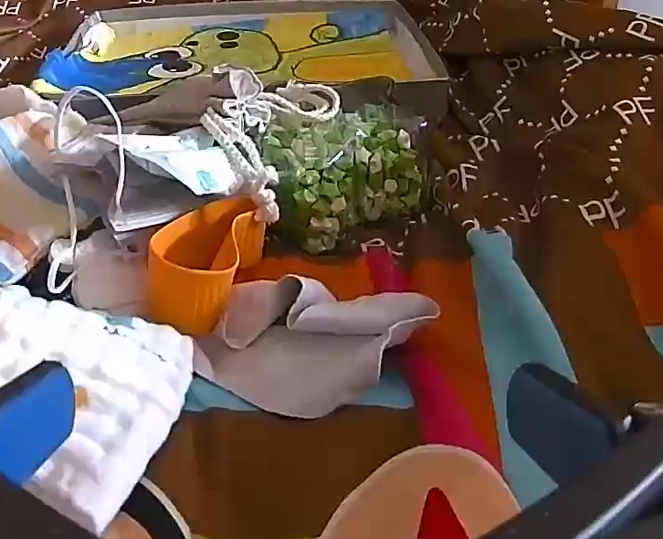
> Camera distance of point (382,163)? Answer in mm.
451 millimetres
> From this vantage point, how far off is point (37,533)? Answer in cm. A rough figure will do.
6 centimetres
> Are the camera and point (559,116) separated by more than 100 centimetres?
no
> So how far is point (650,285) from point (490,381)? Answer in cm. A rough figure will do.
11 centimetres
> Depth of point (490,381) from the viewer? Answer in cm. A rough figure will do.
31 centimetres
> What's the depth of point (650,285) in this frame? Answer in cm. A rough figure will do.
35 centimetres
